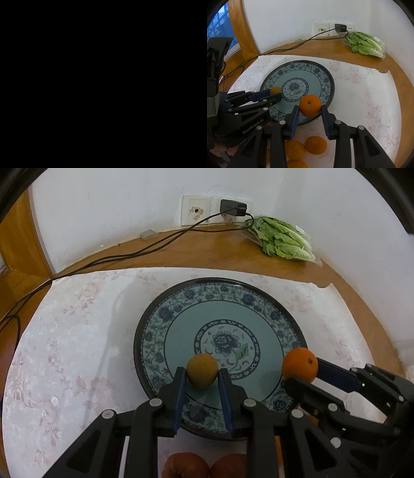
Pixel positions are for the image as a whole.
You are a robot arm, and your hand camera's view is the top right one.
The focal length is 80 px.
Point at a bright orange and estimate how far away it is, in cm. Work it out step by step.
Location: (310, 105)
Opposite edges: (310, 94), (310, 117)
Apparent span = 117 − 94 = 23 px
Actual span ≈ 3.3 cm
Distance = focal length × actual span ÷ apparent span = 80 × 3.3 ÷ 23 = 11.5 cm
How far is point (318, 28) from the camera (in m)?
0.339
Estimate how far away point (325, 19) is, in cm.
30.4
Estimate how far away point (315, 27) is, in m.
0.334
